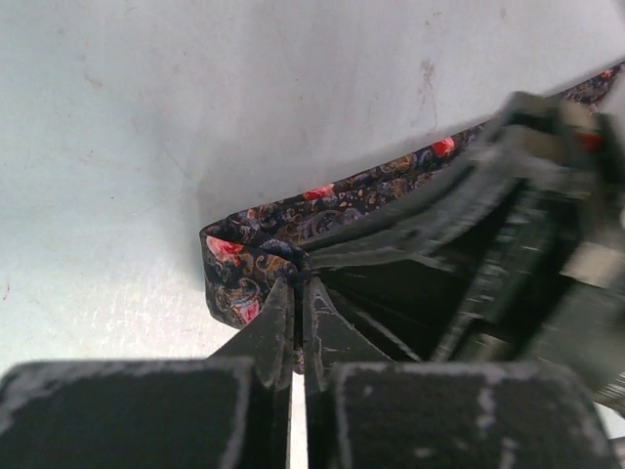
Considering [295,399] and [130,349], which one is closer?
[295,399]

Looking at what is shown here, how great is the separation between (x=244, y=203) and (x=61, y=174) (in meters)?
0.074

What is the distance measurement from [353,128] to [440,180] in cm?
8.4

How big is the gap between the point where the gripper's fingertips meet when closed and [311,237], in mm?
36

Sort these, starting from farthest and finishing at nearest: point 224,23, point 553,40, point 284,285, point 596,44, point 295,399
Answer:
1. point 596,44
2. point 553,40
3. point 224,23
4. point 284,285
5. point 295,399

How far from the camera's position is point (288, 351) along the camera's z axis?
84 mm

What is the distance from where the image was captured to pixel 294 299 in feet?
0.391

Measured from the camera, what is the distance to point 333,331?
0.093 metres

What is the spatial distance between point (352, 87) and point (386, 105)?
24mm

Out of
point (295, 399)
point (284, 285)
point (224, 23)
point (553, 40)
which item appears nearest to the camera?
point (295, 399)

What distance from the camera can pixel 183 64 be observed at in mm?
168

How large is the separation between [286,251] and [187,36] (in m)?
0.095

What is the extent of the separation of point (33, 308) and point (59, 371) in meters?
0.152

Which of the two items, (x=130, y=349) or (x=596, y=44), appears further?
(x=596, y=44)

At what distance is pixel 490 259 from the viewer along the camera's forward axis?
0.351ft

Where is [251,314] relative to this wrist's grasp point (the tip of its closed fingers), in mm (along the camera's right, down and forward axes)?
(-20, 14, 19)

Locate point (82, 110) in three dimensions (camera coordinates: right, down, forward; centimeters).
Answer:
(-8.5, -4.6, 15.4)

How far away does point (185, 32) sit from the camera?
16.6cm

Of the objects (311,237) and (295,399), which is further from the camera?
(311,237)

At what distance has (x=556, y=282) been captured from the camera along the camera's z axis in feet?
0.334

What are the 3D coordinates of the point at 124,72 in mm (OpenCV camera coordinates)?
(-72, -62, 158)

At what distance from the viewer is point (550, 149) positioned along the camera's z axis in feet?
0.320

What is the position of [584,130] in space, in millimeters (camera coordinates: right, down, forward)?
(73, -28, 113)

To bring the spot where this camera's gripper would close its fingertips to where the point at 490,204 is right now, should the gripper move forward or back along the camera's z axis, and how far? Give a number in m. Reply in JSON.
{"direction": "back", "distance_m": 0.049}

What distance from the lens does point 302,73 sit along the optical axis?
0.643 feet

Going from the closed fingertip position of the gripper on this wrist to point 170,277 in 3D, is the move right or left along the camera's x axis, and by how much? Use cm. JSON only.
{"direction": "left", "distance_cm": 5.8}
